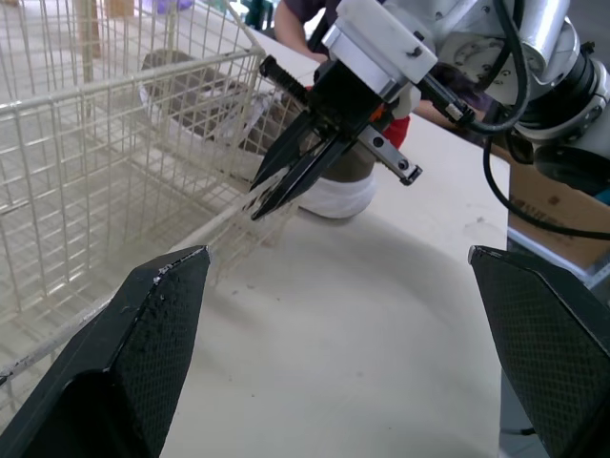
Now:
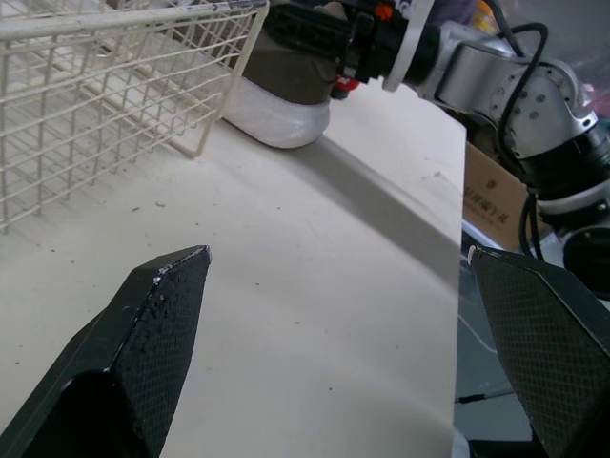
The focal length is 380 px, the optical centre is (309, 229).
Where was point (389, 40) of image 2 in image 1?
moved
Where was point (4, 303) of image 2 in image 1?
hidden
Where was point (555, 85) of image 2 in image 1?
moved
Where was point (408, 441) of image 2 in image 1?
out of view
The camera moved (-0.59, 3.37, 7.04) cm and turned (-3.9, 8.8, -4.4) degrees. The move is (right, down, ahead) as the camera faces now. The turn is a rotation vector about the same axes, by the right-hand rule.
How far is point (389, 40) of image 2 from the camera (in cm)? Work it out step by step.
Match in image 1: it moved, so can't triangulate
Estimated depth ~ 26.5 cm
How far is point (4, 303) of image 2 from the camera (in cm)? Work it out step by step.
Match in image 1: hidden, so can't triangulate
Estimated depth ~ 14.8 cm
